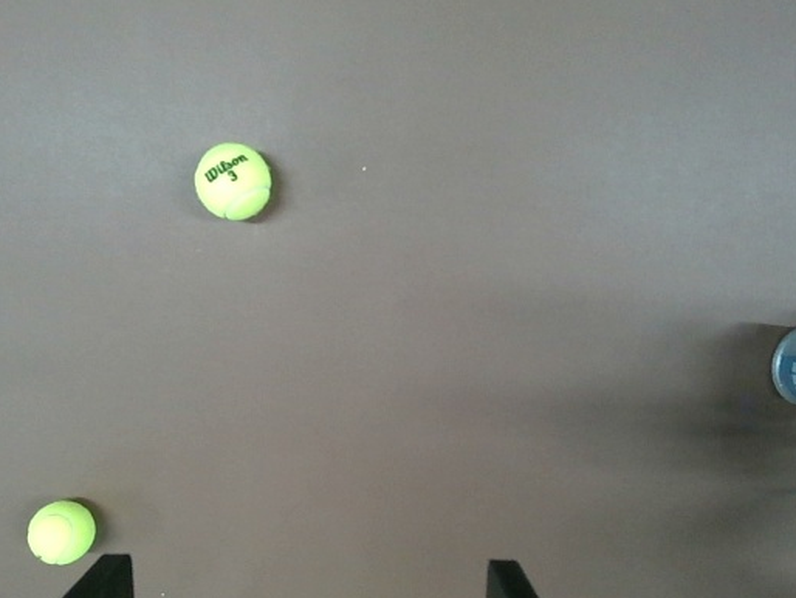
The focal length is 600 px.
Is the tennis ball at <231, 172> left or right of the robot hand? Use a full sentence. Compared with the jaws, the tennis ball at <231, 172> is off to the left.
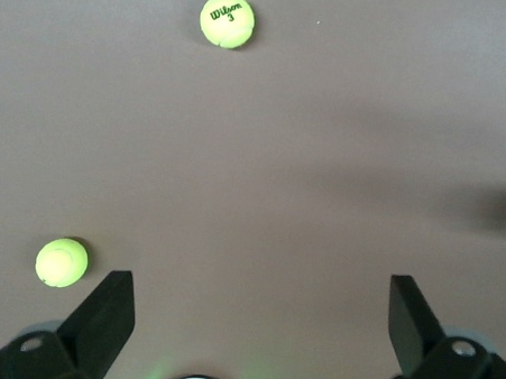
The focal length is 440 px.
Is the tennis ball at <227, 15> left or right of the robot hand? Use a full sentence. Compared with the jaws, the tennis ball at <227, 15> is off to the left.
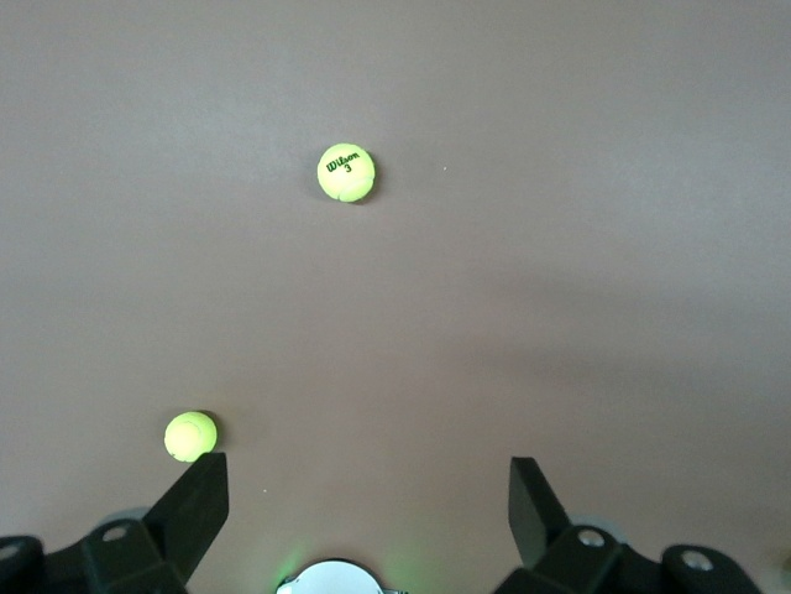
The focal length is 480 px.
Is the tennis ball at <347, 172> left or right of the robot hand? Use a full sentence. Compared with the jaws, the tennis ball at <347, 172> is off to the left.
